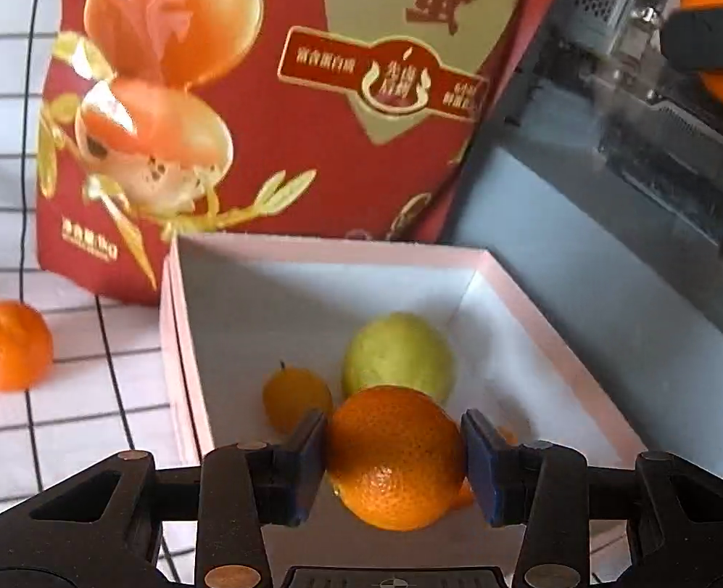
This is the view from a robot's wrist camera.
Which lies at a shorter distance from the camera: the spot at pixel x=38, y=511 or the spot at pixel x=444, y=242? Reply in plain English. The spot at pixel x=38, y=511 is the nearer one.
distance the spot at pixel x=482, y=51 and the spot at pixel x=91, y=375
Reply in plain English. Straight line: 26.4 cm.
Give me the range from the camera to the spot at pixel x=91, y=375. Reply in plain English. Its depth is about 25.3 cm.
